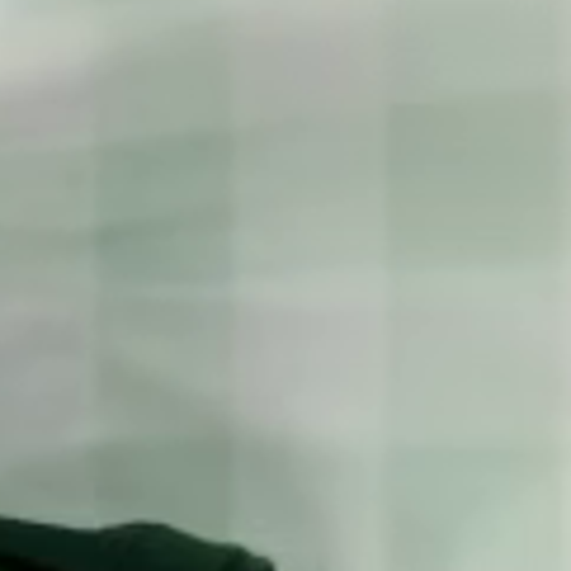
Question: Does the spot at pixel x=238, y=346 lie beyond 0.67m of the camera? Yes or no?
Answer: No.

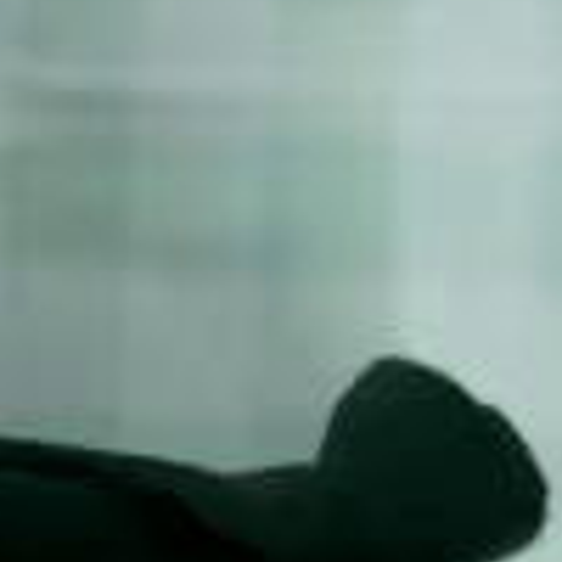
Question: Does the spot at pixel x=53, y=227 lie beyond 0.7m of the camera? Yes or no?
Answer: No.

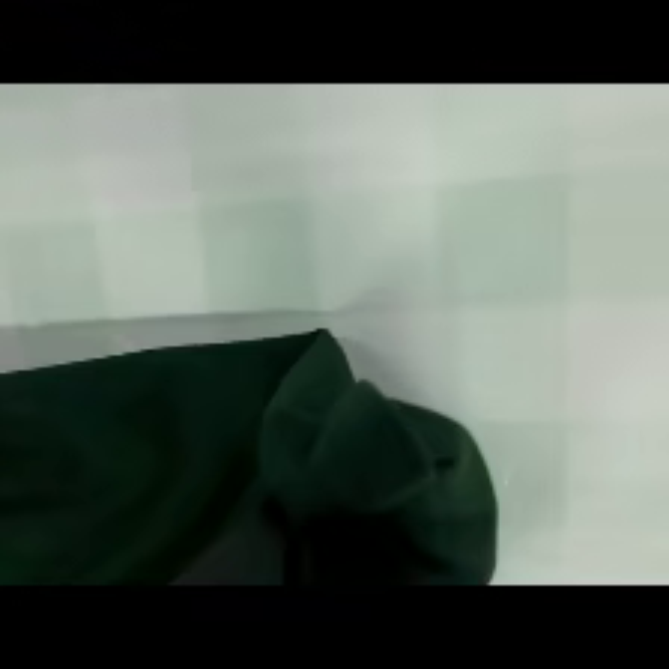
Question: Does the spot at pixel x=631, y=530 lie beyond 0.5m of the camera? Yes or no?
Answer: No.

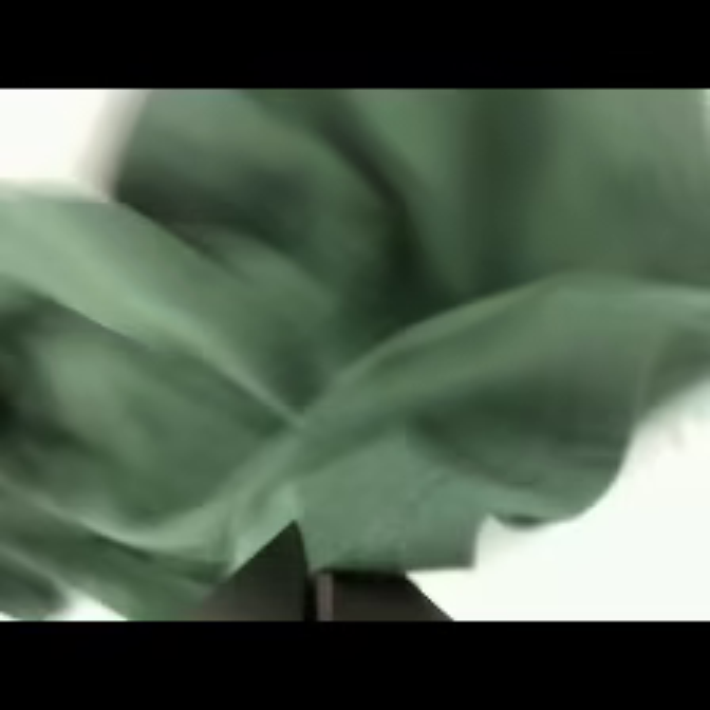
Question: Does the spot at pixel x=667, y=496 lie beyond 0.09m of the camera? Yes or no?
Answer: Yes.

